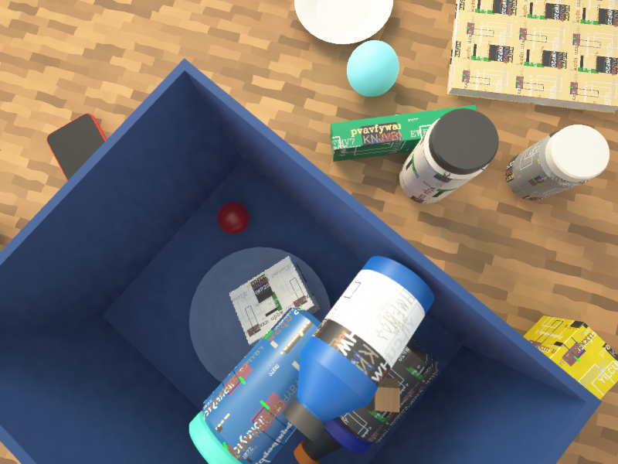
* **the ball at 233,217 depth estimate (inches):** 17.7
* **spatial distance the surface at 282,199 to the jar at 256,397 (inches):** 10.8
* **straight-line distance the ball at 233,217 to the block at 388,396 (inches):** 10.6
* **depth reading for the block at 388,396 (inches):** 11.9
* **closer to viewer the surface at 282,199 vs the jar at 256,397:** jar at 256,397
